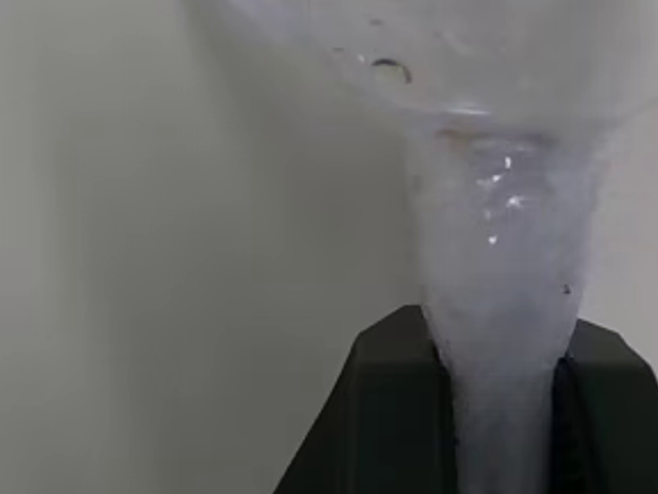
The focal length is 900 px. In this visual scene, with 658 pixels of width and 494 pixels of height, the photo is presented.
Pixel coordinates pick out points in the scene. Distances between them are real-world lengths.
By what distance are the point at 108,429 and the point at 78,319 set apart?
15 millimetres

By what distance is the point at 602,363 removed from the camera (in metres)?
0.07

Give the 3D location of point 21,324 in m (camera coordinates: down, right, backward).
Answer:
(0.009, -0.037, -0.111)

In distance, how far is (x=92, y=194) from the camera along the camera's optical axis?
110mm

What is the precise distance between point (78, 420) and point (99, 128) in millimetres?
36

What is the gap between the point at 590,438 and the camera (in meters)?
0.07

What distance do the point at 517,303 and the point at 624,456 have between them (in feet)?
0.05

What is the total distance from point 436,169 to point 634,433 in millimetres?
28

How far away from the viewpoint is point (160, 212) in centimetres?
11.2

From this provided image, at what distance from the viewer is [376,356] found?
0.238ft

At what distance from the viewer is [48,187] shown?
10.9 cm

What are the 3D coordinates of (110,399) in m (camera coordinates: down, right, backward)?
(0.019, -0.027, -0.115)

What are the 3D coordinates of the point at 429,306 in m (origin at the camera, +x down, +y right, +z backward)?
(0.005, 0.009, -0.078)

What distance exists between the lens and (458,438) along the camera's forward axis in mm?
75

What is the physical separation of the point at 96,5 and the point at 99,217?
0.082 feet

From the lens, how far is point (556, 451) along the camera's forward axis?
71 millimetres

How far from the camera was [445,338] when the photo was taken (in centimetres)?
7.5
